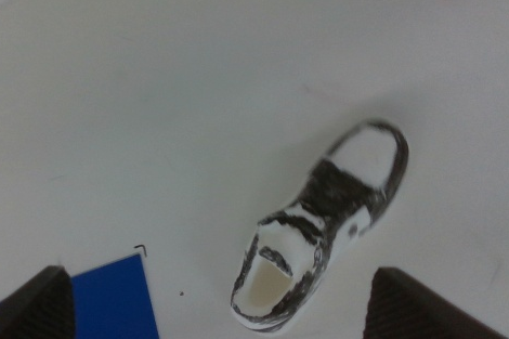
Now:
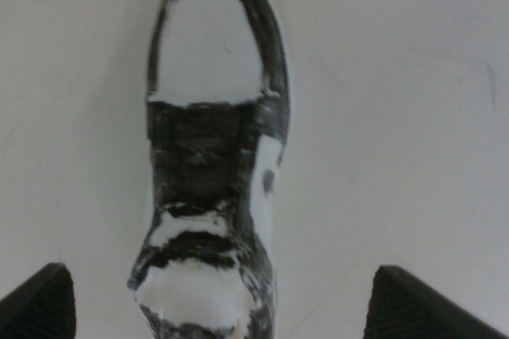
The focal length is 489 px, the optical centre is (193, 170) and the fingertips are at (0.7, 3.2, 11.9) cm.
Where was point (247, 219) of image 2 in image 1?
[334, 233]
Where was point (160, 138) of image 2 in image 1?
[318, 174]
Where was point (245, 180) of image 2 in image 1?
[345, 216]
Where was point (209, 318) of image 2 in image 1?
[287, 258]
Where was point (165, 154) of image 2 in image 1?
[316, 182]
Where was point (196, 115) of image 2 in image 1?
[343, 176]
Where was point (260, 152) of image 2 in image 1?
[360, 211]
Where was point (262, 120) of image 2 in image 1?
[371, 200]
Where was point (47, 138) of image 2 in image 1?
[251, 146]
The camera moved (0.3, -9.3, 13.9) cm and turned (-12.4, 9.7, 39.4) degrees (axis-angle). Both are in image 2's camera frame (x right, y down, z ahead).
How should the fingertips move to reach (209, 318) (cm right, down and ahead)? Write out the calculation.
In image 1: (287, 258)
Lens distortion: small
Without the rotation = (287, 258) rotated by (12.4, -9.7, -39.4) degrees = (208, 108)
Disparity in y = 108 - 318 = -210 px
Pixels from centre = 108 - 170 = -62 px
Depth = (focal length * move down - pixels from centre * move ahead) / disparity = (489 * (-9.3) - (-62) * 13.9) / (-210) = (-4547.7 - (-861.8)) / (-210) = -3685.9 / (-210) = 17.6 cm
Right of the camera = (x - centre x) * depth / focal length = (209 - 193) * 17.6 / 489 = 0.6 cm
Down from the camera = (y - centre y) * depth / focal length = (318 - 170) * 17.6 / 489 = 5.3 cm
Offset = (right, down, depth) - fingertips = (0.6, 5.3, 17.6) - (0.7, 3.2, 11.9) = (-0.1, 2.1, 5.7) cm
Would the fingertips close on that exact spot? no
